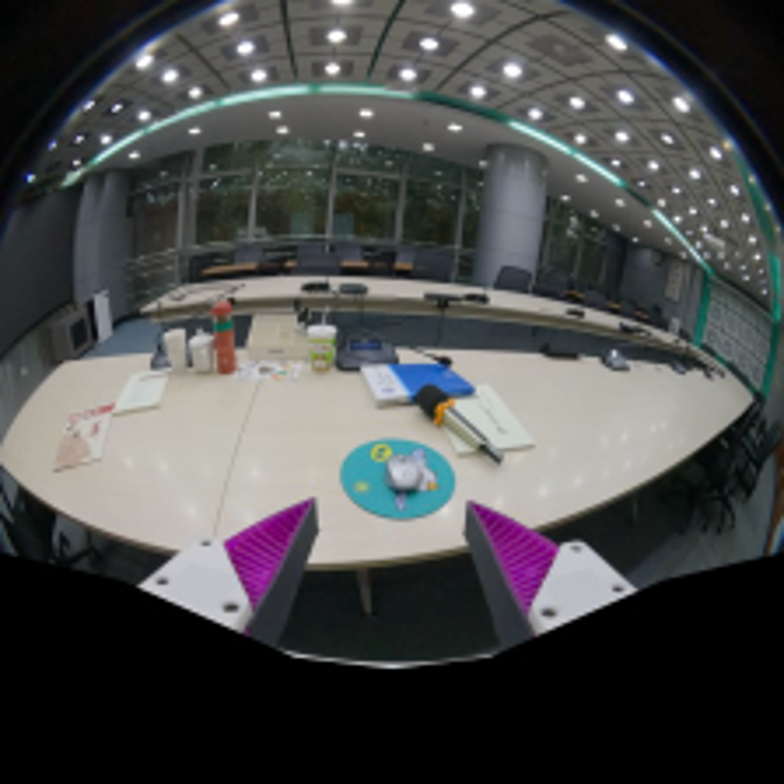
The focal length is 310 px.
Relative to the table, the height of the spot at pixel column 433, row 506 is 0.0 centimeters.
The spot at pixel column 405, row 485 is 2.4 centimeters above the table.
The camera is 41.8 centimeters above the table.
